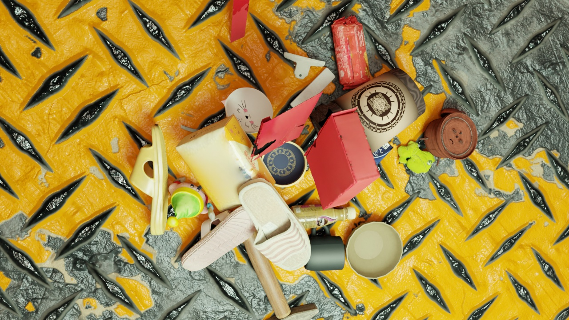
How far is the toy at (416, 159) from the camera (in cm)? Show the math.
Edge pixels: (399, 146), (430, 167)
Real size ≈ 9.9 cm
Apparent size = √((430 − 399)² + (167 − 146)²) = 37 px
Focal length ≈ 410 px
Distance = focal length × real size / apparent size = 410 × 9.9 / 37 = 109.7 cm
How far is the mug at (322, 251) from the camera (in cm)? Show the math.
Edge pixels: (325, 226), (325, 270)
Real size ≈ 11.4 cm
Apparent size = 270 − 226 = 44 px
Distance = focal length × real size / apparent size = 410 × 11.4 / 44 = 106.2 cm
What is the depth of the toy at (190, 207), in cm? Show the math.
Edge pixels: (167, 214), (214, 214)
Real size ≈ 10.9 cm
Apparent size = 214 − 167 = 47 px
Distance = focal length × real size / apparent size = 410 × 10.9 / 47 = 95.1 cm
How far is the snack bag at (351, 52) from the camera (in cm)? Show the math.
Edge pixels: (343, 17), (355, 87)
Real size ≈ 17.3 cm
Apparent size = √((355 − 343)² + (87 − 17)²) = 71 px
Distance = focal length × real size / apparent size = 410 × 17.3 / 71 = 99.9 cm
